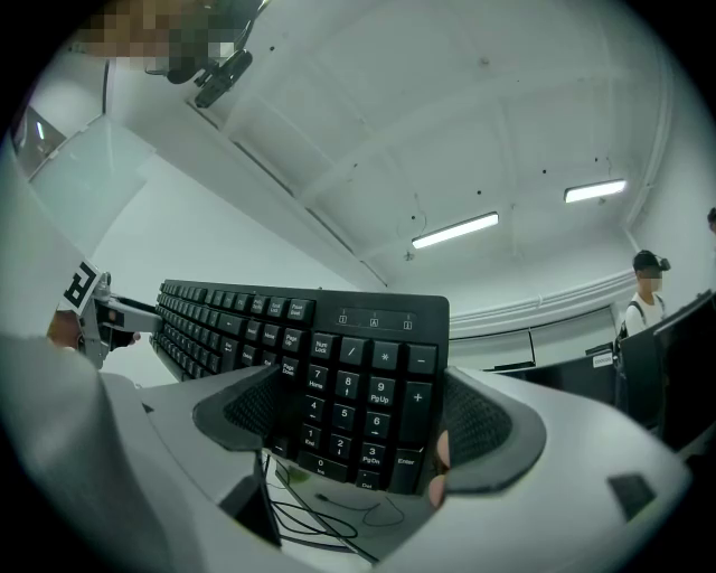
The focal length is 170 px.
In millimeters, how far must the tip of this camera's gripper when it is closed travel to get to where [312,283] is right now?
2126

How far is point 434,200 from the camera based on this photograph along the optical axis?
228.3 cm

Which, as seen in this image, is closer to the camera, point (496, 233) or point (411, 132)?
point (411, 132)

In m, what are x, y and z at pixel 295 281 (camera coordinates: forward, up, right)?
(1.938, 0.042, -0.765)

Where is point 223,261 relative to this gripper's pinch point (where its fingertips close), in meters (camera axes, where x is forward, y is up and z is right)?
(1.191, 0.271, -1.252)

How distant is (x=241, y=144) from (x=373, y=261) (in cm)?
315.4

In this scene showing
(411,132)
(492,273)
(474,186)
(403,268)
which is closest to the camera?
(411,132)

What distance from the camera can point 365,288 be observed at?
3.45 m

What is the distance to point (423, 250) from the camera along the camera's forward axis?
3169 mm

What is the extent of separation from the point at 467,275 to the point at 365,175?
8.490 ft

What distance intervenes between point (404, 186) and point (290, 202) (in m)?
1.70

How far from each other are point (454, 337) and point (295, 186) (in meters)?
3.85

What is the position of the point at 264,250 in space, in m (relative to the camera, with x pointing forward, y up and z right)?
(1.690, 0.383, -1.047)

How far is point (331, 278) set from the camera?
248.1 cm

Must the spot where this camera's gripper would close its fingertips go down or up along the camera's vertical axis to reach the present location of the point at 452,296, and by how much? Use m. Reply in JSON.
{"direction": "down", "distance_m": 0.163}

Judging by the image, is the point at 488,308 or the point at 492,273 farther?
the point at 492,273

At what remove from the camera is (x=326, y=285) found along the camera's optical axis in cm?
233.9

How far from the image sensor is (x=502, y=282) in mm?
2508

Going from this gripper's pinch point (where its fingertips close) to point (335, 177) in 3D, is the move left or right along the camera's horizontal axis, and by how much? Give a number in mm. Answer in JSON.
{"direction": "left", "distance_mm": 327}

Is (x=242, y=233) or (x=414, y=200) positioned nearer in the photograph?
(x=242, y=233)

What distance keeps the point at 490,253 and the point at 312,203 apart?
3.41 m

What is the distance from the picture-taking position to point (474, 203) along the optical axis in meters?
2.14

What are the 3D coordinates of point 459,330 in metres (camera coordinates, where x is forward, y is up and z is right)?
(2.743, -0.828, 1.792)

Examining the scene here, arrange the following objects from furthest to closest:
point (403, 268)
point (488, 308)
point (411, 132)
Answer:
point (403, 268) > point (488, 308) > point (411, 132)

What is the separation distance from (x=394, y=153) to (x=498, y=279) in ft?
8.91

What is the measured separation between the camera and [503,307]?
84.62 inches

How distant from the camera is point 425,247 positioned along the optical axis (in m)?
3.10
